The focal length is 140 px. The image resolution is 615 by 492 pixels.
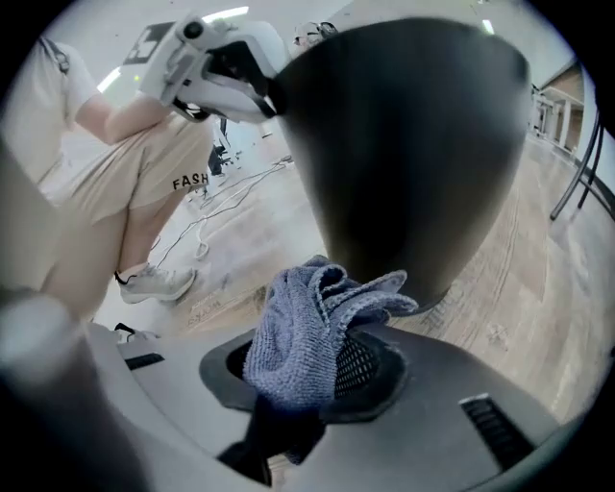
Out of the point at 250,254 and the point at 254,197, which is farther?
the point at 254,197

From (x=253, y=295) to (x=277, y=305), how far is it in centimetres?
22.9

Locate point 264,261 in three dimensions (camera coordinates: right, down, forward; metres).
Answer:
(-0.099, 0.045, 0.337)

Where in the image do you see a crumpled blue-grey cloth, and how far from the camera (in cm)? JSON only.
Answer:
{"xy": [299, 332], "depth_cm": 6.3}

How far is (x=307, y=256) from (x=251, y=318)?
0.543 feet

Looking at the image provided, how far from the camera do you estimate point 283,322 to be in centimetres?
7.1

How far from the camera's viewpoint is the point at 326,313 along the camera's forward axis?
76 millimetres

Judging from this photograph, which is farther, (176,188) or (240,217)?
(240,217)

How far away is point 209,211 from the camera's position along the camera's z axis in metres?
0.78

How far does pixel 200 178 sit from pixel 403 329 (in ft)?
1.59

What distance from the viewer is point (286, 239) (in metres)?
0.37

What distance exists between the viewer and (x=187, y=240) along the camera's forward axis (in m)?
0.63

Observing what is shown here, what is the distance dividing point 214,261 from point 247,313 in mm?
249

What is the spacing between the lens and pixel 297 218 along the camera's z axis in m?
0.41

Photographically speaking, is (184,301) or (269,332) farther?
(184,301)

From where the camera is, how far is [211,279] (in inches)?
14.14

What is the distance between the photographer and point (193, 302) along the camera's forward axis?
323 millimetres

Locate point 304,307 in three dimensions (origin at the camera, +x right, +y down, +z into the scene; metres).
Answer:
(-0.001, 0.036, 0.077)
